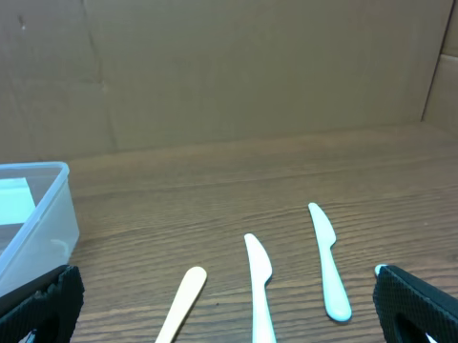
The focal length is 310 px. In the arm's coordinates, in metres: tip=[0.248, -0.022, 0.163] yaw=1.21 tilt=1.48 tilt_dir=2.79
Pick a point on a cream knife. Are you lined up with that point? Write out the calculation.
Cream knife: pixel (180, 300)
Spot straight below the gripper: below the image
Offset right in the image ~ -0.050 m
Offset up in the image ~ 0.131 m
Image right, in the arm's axes = (cos(yaw), sin(yaw)) = (cos(1.21), sin(1.21)) = (0.353, 0.936)
Image up, in the arm's axes = (-sin(yaw), cos(yaw)) = (-0.936, 0.353)
Move = offset right * image right + offset up * image up = -0.050 * (0.353, 0.936) + 0.131 * (-0.936, 0.353) = (-0.140, -0.001) m
New position = tip + move = (0.248, -0.022) + (-0.140, -0.001) = (0.108, -0.023) m
Distance to move = sqrt((-0.140)**2 + (-0.001)**2) = 0.140 m
Lined up (within 0.02 m)? 0.140 >= 0.02, so no
